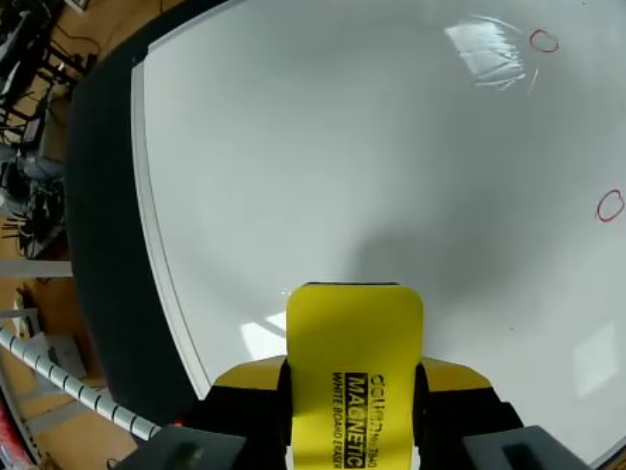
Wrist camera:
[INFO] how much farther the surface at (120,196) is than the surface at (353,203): 0.043 metres
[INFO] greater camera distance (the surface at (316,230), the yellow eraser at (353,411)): The surface at (316,230)
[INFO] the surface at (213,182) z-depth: 0.209 metres
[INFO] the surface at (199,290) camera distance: 0.204 metres
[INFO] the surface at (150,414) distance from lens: 0.214 metres
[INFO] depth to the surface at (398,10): 0.194 metres
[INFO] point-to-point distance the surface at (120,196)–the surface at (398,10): 0.295 metres
